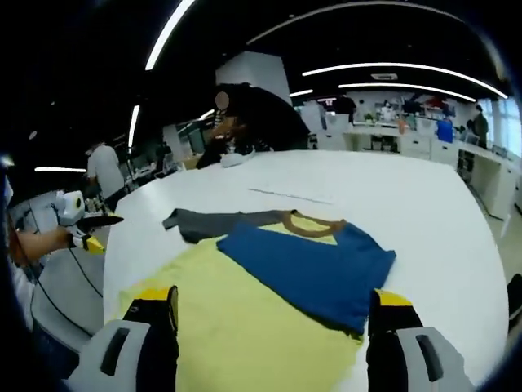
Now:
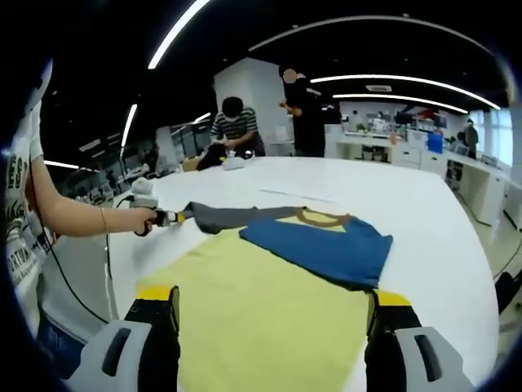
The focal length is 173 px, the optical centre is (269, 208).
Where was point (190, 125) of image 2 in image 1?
[196, 122]
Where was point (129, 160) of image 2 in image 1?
[136, 160]
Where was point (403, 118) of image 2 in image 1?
[411, 107]
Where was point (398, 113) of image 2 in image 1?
[406, 101]
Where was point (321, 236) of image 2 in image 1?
[307, 250]
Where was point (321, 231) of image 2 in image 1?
[308, 243]
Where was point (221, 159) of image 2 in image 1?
[221, 156]
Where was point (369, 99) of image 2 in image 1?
[375, 88]
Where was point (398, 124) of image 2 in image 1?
[406, 113]
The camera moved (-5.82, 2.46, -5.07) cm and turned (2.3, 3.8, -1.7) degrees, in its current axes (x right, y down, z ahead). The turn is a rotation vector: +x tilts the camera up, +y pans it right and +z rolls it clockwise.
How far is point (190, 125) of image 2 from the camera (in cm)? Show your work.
In image 1: (196, 122)
Lens distortion: too large to triangulate
Depth by eye ≈ 418.8 cm
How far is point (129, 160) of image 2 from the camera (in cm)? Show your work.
In image 1: (136, 160)
Lens distortion: too large to triangulate
Depth by eye ≈ 354.5 cm
